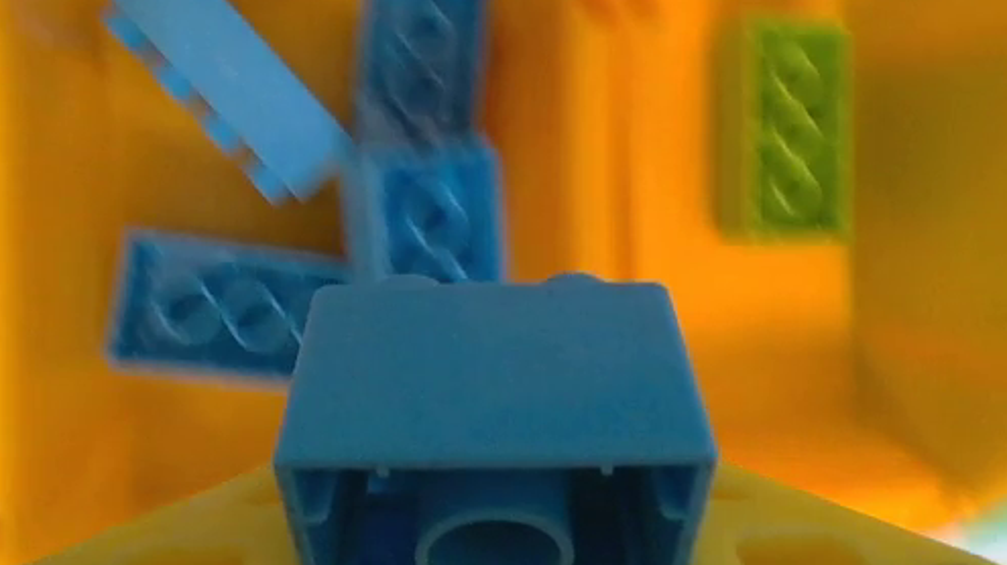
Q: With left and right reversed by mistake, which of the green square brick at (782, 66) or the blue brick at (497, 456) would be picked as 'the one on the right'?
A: the blue brick
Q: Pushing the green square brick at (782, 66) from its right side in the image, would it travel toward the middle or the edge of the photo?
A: the middle
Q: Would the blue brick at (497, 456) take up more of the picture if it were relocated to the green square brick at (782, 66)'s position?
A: no
